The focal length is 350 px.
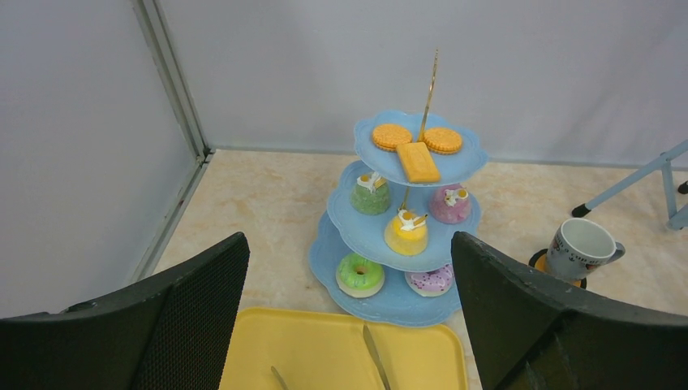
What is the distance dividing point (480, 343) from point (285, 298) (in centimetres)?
41.9

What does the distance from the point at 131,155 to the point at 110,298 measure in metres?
0.572

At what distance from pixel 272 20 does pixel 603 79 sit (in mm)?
594

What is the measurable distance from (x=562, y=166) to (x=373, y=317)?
1.710 ft

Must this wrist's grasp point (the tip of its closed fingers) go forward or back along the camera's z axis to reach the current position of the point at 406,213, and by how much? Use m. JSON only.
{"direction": "forward", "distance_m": 0.288}

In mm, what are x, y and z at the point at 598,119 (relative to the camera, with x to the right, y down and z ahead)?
(486, -147, 678)

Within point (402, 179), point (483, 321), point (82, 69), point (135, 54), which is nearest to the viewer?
point (483, 321)

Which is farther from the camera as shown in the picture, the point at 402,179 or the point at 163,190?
the point at 163,190

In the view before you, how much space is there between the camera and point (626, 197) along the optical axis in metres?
0.649

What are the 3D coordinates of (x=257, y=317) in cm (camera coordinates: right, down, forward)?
(-12.6, 16.6, 47.7)

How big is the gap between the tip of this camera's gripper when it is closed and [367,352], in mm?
348

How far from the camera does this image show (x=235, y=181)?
2.201ft

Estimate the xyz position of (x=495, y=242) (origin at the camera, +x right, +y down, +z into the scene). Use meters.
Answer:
(0.239, 0.078, 0.575)

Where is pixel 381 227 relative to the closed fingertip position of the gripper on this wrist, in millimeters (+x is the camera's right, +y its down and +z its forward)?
(42, 23, 311)

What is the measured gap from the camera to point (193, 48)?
0.624 metres

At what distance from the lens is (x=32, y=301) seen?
0.401 m

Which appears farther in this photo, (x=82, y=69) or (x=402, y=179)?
(x=82, y=69)

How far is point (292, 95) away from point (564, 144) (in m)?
0.564

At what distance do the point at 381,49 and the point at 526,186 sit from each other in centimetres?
37.5

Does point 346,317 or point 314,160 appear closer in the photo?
point 346,317

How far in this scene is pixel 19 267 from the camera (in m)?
0.385

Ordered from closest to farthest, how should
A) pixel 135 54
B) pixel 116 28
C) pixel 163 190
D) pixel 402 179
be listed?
pixel 402 179 → pixel 116 28 → pixel 135 54 → pixel 163 190

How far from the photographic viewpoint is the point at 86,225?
47.4cm

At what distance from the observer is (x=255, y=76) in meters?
0.657

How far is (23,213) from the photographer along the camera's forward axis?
0.387 m

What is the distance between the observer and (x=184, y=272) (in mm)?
98

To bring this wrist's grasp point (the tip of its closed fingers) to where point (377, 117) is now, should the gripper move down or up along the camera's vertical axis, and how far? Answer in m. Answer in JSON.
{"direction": "up", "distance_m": 0.118}
